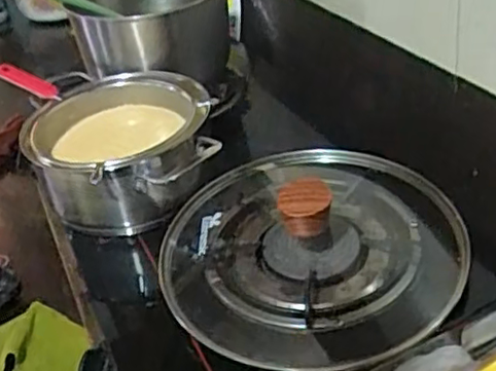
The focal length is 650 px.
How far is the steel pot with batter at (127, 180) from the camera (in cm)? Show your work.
Edge pixels: (19, 147), (222, 147)
Actual size: about 23.2 cm
Size in pixels = 222 - 19 = 203 px
Distance from the camera = focal length * actual size / size in pixels = 650 * 23.2 / 203 = 74.3 cm
